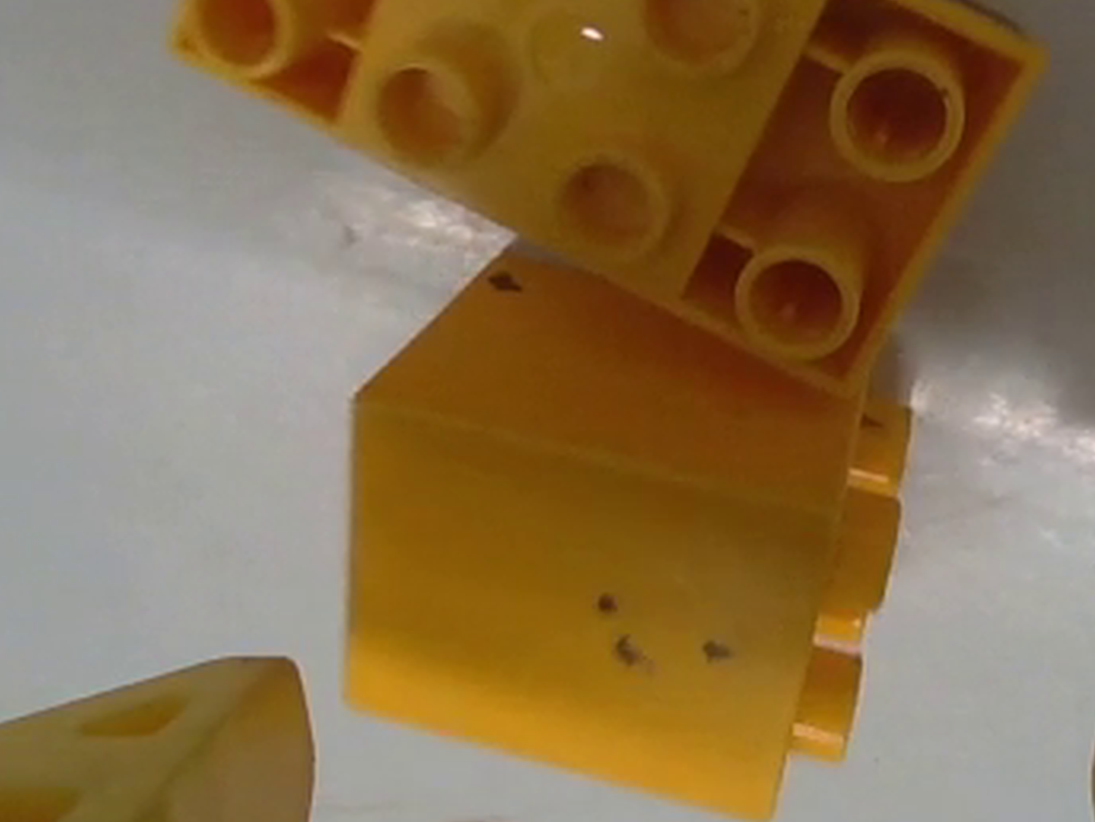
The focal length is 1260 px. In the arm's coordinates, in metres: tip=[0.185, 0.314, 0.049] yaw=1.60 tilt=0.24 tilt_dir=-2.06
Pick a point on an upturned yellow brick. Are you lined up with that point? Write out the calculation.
Upturned yellow brick: pixel (600, 39)
Going straight down, the gripper lands at: (717, 686)
Offset right in the picture ~ -0.012 m
Offset up in the picture ~ 0.048 m
Picture right, in the arm's axes = (cos(yaw), sin(yaw)) = (cos(1.60), sin(1.60)) = (-0.029, 1.000)
Picture up, in the arm's axes = (-sin(yaw), cos(yaw)) = (-1.000, -0.029)
Move = offset right * picture right + offset up * picture up = -0.012 * (-0.029, 1.000) + 0.048 * (-1.000, -0.029) = (-0.048, -0.013) m
Target = tip + move = (0.185, 0.314) + (-0.048, -0.013) = (0.137, 0.301) m
Distance to move = sqrt((-0.048)**2 + (-0.013)**2) = 0.050 m
Lined up (within 0.02 m)? 0.050 >= 0.02, so no
